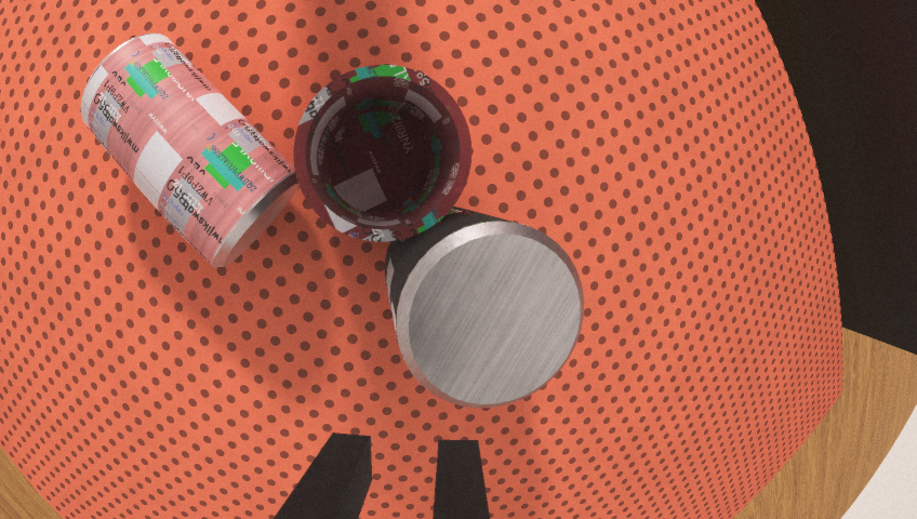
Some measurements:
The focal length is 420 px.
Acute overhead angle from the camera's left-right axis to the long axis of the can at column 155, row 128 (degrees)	46
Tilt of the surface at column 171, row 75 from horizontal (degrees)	47
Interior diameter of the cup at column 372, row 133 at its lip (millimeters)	62
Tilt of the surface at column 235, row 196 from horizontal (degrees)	15
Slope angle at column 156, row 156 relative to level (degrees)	9
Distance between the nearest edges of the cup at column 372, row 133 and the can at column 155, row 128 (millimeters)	7
